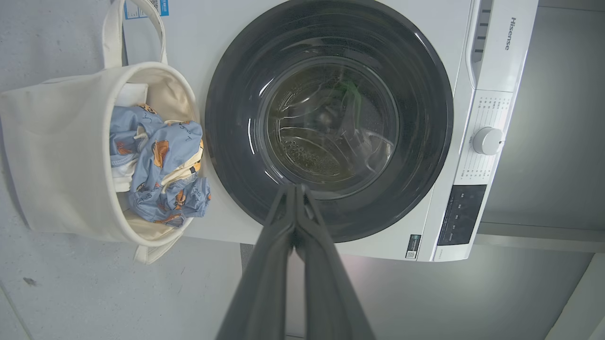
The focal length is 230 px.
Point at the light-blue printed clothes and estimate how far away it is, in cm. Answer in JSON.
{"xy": [156, 165], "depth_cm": 37.9}
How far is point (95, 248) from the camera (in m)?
0.51
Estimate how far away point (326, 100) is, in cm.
50.6
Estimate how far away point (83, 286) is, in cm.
48.6
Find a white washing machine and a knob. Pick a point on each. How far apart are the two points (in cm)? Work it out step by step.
White washing machine: pixel (492, 42), depth ≈ 42.5 cm
Knob: pixel (487, 140), depth ≈ 46.7 cm
Offset across the image ≈ 18.5 cm
Depth offset = 46.7 - 42.5 = 4.2 cm
Distance = √(offset across the image² + depth offset²) = √(18.5² + 4.2²) = 19.0 cm
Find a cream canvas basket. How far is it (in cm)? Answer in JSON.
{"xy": [52, 155], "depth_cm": 29.6}
